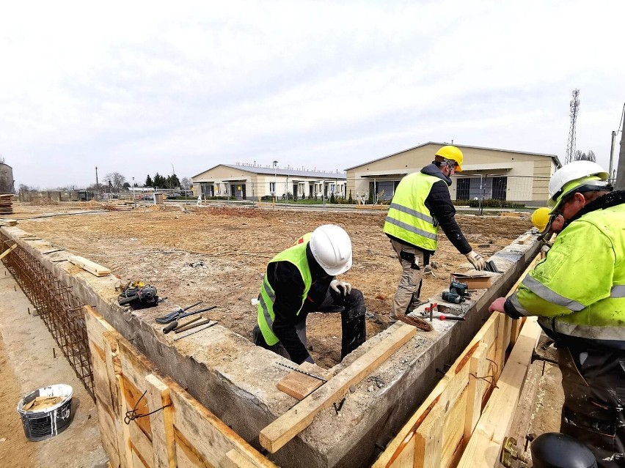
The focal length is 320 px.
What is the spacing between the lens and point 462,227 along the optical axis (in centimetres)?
1312

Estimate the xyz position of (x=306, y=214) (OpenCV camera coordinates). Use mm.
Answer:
(-342, -1233, 19766)

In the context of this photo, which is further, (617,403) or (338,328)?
(338,328)

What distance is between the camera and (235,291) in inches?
219

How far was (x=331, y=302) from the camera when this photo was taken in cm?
302

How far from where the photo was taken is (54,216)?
67.7 feet

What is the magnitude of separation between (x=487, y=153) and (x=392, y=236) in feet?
75.2

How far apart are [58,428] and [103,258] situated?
18.0ft

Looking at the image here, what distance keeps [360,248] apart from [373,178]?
66.8 ft

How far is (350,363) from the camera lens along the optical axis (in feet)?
6.48

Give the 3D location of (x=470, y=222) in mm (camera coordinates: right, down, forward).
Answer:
(7081, -526, 14227)

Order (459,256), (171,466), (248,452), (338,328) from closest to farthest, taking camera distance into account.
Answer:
(248,452), (171,466), (338,328), (459,256)

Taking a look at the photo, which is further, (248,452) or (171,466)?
(171,466)

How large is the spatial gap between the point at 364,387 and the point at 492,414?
119 cm

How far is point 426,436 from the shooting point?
1479 mm

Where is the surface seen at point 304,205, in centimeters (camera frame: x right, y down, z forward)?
(-67, -229, 2539)

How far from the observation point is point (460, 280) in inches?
133

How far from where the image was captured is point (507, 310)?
84.7 inches

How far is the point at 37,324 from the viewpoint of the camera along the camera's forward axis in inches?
240

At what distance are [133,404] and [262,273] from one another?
159 inches

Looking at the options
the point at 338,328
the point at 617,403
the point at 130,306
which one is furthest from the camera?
the point at 338,328

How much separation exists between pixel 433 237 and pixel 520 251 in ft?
9.28

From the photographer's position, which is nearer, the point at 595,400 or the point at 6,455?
the point at 595,400
